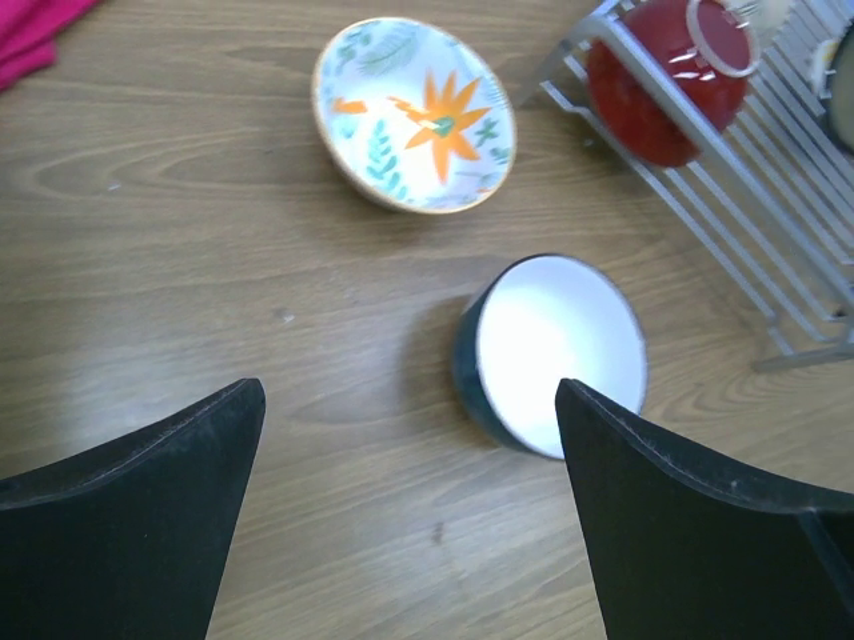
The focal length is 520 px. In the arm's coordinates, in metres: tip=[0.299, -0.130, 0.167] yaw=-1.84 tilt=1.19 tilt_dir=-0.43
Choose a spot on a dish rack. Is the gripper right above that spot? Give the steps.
Dish rack: at (739, 183)
Spot straight below the gripper: (314, 432)
Gap right in the picture ~ 0.241 m
Gap up in the picture ~ 0.155 m
Picture right, in the arm's axes = (cos(yaw), sin(yaw)) = (cos(-1.84), sin(-1.84)) = (-0.266, -0.964)
Picture up, in the arm's axes = (-sin(yaw), cos(yaw)) = (0.964, -0.266)
Move = gap right * picture right + gap up * picture up = 0.241 * (-0.266, -0.964) + 0.155 * (0.964, -0.266) = (0.085, -0.274) m
Target = tip + move = (0.299, -0.130) + (0.085, -0.274) = (0.384, -0.404) m
Distance to move = sqrt(0.085**2 + (-0.274)**2) = 0.287 m
Lined up (within 0.02 m)? 0.287 >= 0.02, so no
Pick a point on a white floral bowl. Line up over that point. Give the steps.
White floral bowl: at (414, 114)
Spot straight below the gripper: (314, 432)
Gap right in the picture ~ 0.048 m
Gap up in the picture ~ 0.202 m
Picture right, in the arm's axes = (cos(yaw), sin(yaw)) = (cos(-1.84), sin(-1.84)) = (-0.266, -0.964)
Picture up, in the arm's axes = (-sin(yaw), cos(yaw)) = (0.964, -0.266)
Move = gap right * picture right + gap up * picture up = 0.048 * (-0.266, -0.964) + 0.202 * (0.964, -0.266) = (0.182, -0.100) m
Target = tip + move = (0.299, -0.130) + (0.182, -0.100) = (0.481, -0.230) m
Distance to move = sqrt(0.182**2 + (-0.100)**2) = 0.208 m
Already lined up (within 0.02 m)? 0.208 >= 0.02, so no
